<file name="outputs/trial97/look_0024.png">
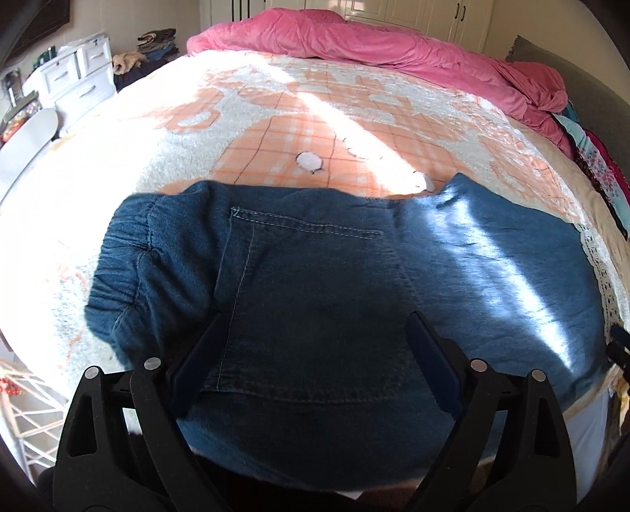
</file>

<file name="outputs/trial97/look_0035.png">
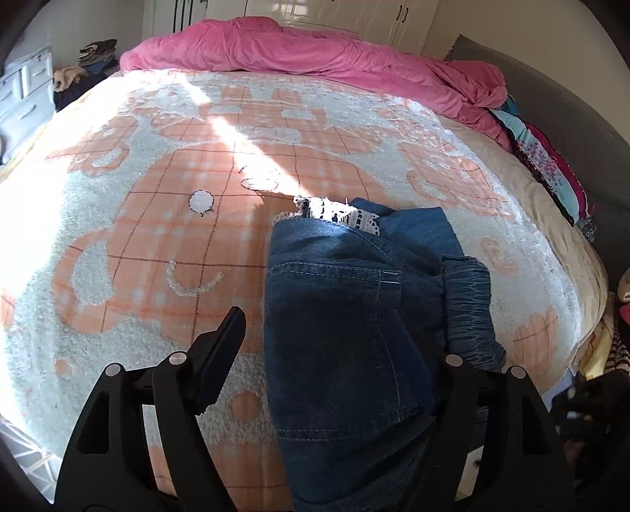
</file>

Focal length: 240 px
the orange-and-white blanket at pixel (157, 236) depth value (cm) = 17.3
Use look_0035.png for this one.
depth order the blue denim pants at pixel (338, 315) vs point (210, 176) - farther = point (210, 176)
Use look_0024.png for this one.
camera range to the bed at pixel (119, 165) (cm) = 20.5
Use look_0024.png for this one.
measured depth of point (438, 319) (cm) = 12.6
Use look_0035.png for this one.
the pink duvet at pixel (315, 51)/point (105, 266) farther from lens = pink duvet at pixel (315, 51)
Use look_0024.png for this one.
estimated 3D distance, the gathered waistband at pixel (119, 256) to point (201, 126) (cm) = 23.1
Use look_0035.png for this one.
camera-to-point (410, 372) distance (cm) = 7.9
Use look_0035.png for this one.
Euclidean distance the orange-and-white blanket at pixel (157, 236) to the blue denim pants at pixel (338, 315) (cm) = 15.9
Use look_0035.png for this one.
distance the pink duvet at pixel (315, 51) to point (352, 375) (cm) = 81.9
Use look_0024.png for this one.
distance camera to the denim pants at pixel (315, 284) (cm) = 12.6
